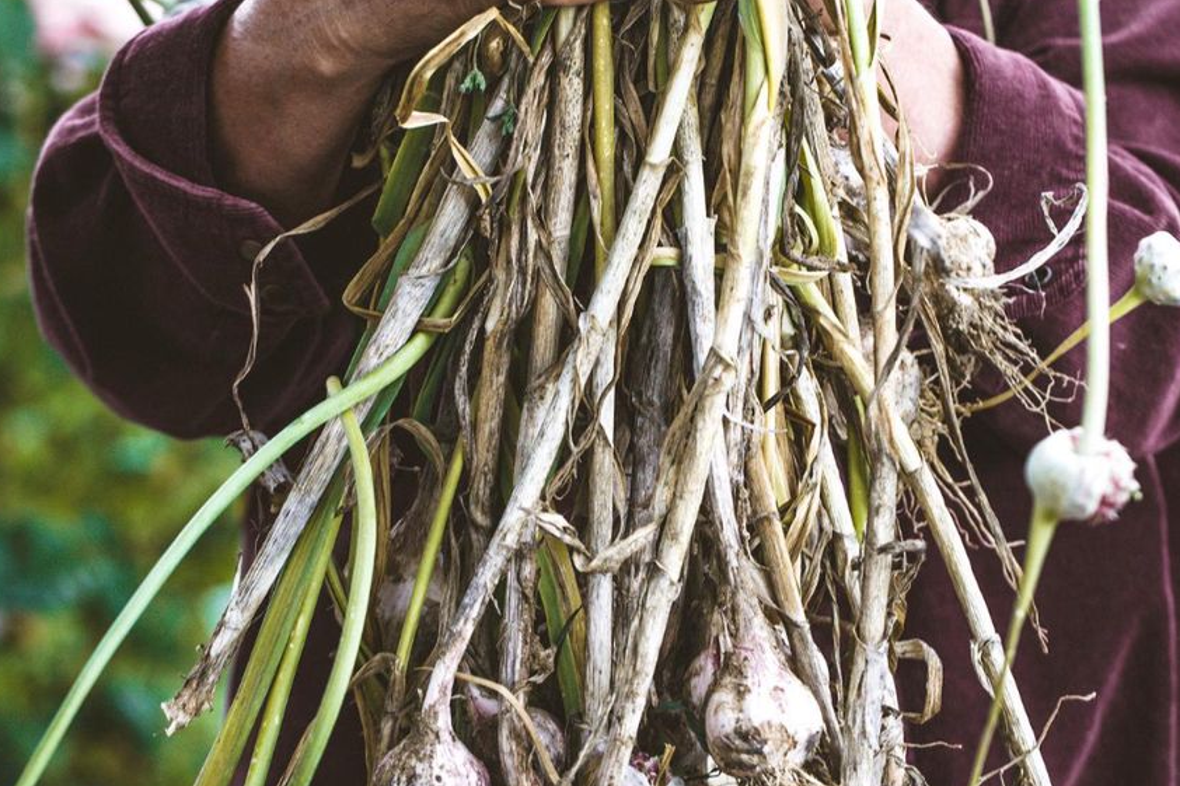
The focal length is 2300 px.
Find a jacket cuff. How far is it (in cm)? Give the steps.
Location: (188, 178)
Opposite edges: (138, 35), (268, 317)
Size in the image = sqrt((268 - 138)^2 + (317 - 35)^2) = 311 px
Physical size ≈ 8.6 cm
Distance = focal length * physical size / size in the image = 2300 * 8.6 / 311 = 63.6 cm
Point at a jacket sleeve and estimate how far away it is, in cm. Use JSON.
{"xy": [1144, 119], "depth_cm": 69.0}
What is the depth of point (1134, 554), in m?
0.71
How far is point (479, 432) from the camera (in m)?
0.52
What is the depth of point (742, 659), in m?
0.48
